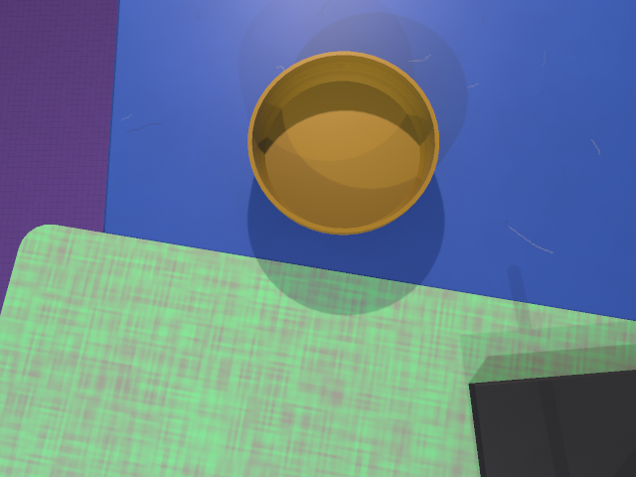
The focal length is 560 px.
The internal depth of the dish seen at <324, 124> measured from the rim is 22 millimeters.
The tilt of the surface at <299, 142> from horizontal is 0 deg.
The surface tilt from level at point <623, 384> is 0 deg.
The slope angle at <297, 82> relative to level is 75 deg.
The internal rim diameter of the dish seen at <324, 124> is 101 millimeters.
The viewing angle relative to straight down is 11 deg.
